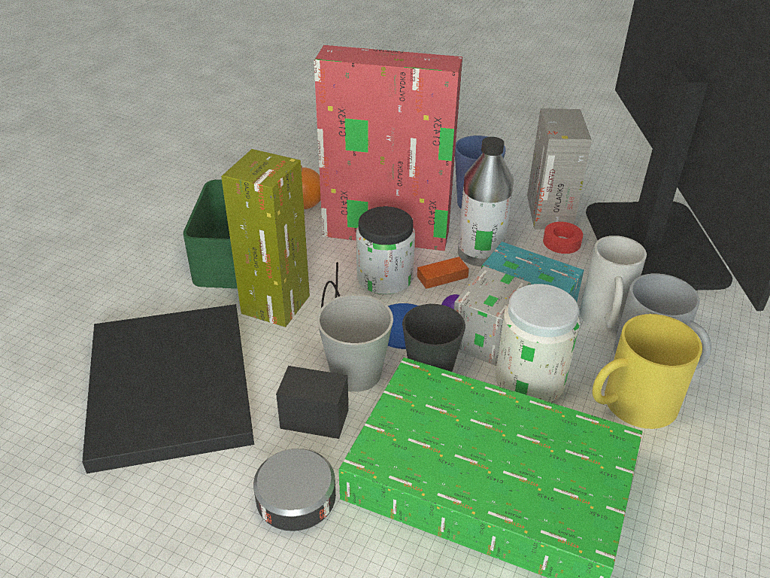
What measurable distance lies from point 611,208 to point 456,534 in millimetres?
672

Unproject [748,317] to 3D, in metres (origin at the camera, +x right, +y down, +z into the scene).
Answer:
(0.501, 0.039, 1.052)

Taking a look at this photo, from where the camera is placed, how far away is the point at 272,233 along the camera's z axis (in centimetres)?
92.9

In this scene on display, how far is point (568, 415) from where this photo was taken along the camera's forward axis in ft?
2.763

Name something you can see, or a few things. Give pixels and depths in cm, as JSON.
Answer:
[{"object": "mug", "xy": [610, 281], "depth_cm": 97.6}, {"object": "box", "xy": [268, 235], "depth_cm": 93.3}]

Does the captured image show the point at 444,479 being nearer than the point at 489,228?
Yes

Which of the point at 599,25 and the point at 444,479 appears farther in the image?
the point at 599,25

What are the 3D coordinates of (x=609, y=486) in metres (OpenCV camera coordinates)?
(0.226, 0.199, 0.770)

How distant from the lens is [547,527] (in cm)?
73.3

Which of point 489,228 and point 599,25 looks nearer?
point 489,228

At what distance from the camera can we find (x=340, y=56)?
1014 mm

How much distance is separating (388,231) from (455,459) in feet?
1.145

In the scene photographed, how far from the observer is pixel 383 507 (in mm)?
792

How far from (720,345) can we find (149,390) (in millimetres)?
731

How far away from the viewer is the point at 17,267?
1.118 meters

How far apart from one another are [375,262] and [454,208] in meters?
0.265

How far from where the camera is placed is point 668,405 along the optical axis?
0.874 meters

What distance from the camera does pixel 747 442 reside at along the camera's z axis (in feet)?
2.900
